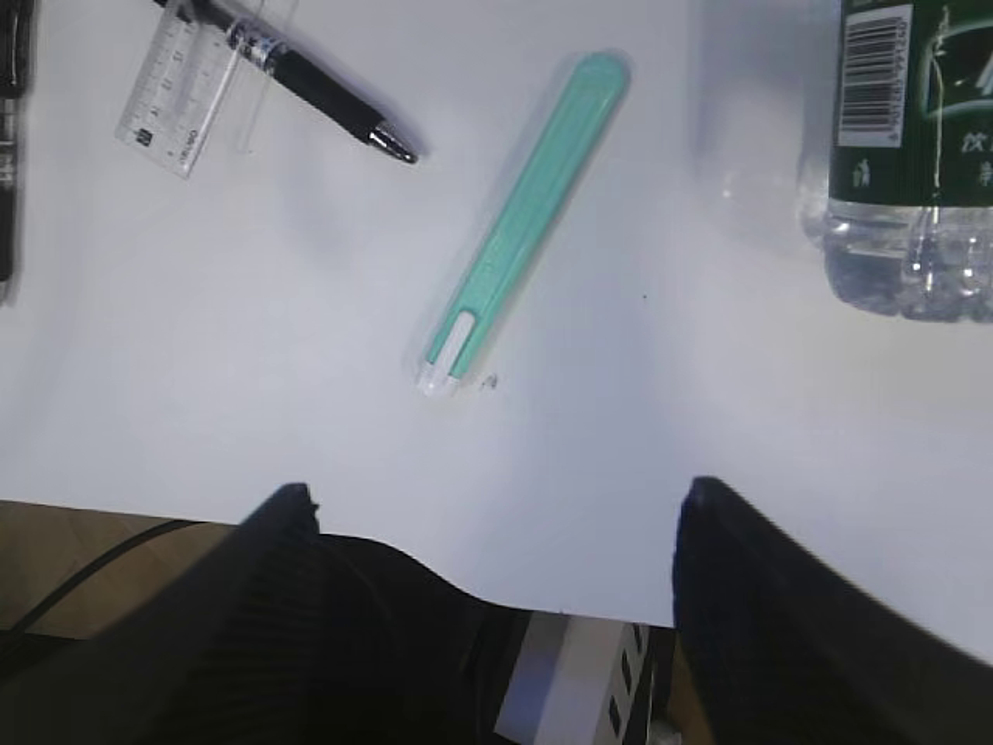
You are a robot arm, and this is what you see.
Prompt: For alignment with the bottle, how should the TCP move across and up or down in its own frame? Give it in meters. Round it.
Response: Right by 0.10 meters, up by 0.02 meters

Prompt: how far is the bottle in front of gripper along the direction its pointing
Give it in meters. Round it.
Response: Roughly 0.08 meters

